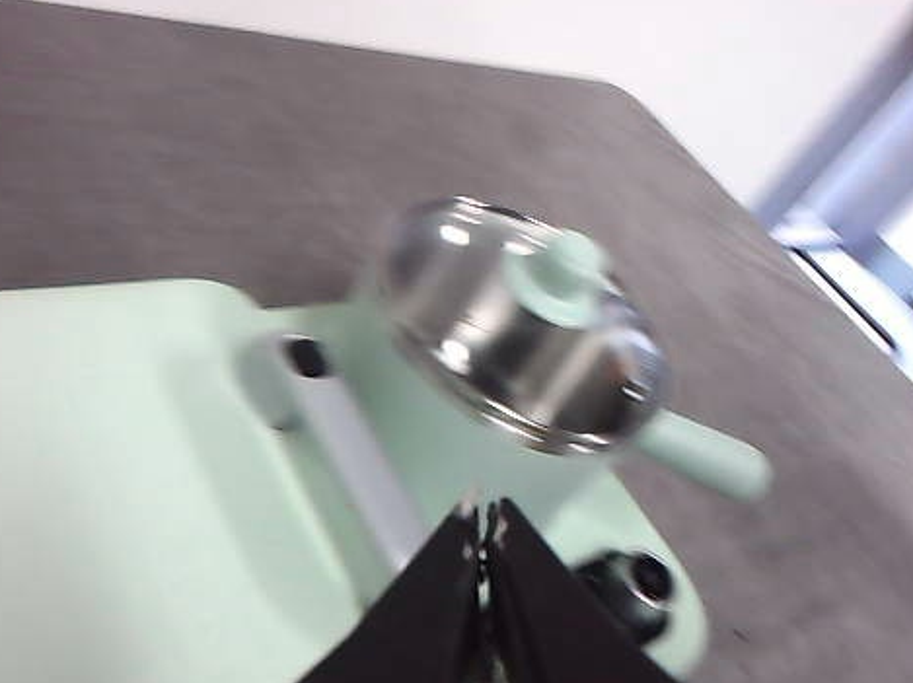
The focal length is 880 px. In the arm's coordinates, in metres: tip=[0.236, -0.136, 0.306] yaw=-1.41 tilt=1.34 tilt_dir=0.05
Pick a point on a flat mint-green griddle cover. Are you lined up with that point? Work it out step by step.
Flat mint-green griddle cover: at (63, 495)
Where the gripper would land, going straight down: below the picture
Offset right in the picture ≈ -0.079 m
Offset up in the picture ≈ 0.134 m
Picture right, in the arm's axes = (cos(yaw), sin(yaw)) = (cos(-1.41), sin(-1.41)) = (0.160, -0.987)
Picture up, in the arm's axes = (-sin(yaw), cos(yaw)) = (0.987, 0.160)
Move = offset right * picture right + offset up * picture up = -0.079 * (0.160, -0.987) + 0.134 * (0.987, 0.160) = (0.120, 0.099) m
New position = tip + move = (0.236, -0.136) + (0.120, 0.099) = (0.356, -0.037) m
Length of the move = sqrt(0.120^2 + 0.099^2) = 0.156 m
Lined up (within 0.02 m)? 0.156 >= 0.02, so no
